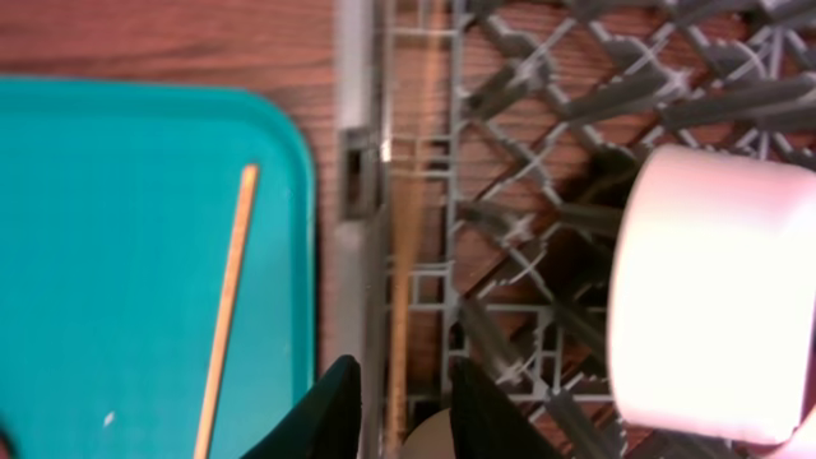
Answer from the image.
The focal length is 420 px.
How far must I push the gripper forward so the fingertips line up with the rack at (357, 77)?
6.6 cm.
The rack at (357, 77), relative to the gripper: left side or right side?
Left.
Going by the picture from the wrist, should the gripper shift up or shift down to point at the rack at (357, 77)?
Up.
